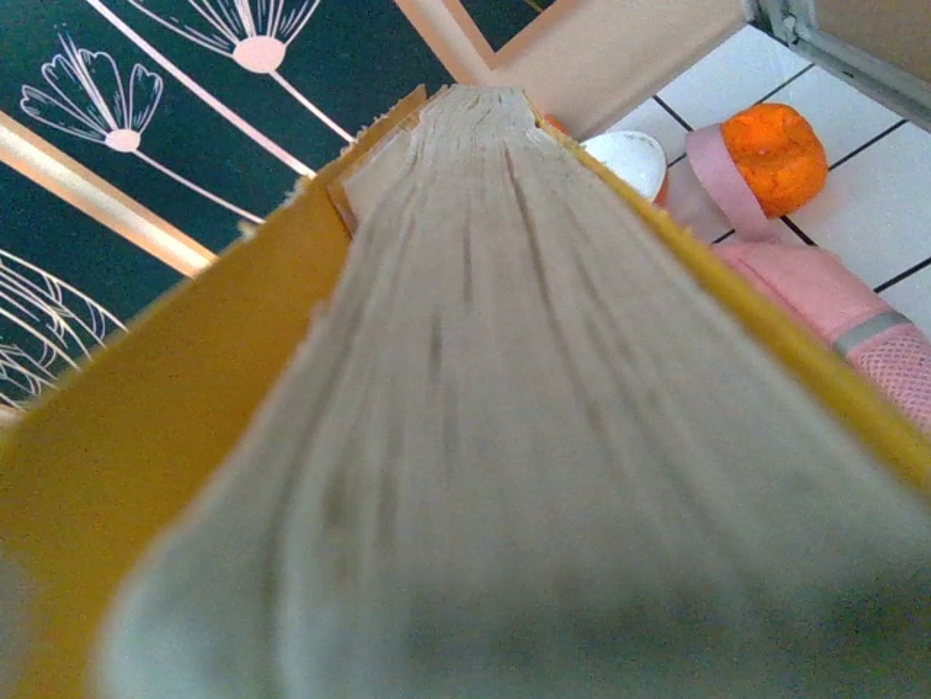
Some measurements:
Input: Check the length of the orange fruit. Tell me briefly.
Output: I'd put the orange fruit at 74 mm.
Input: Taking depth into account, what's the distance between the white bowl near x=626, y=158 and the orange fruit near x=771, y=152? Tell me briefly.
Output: Best guess: 114 mm.
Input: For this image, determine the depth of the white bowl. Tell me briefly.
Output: It's about 454 mm away.
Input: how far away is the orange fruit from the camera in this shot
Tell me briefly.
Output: It's 368 mm away.
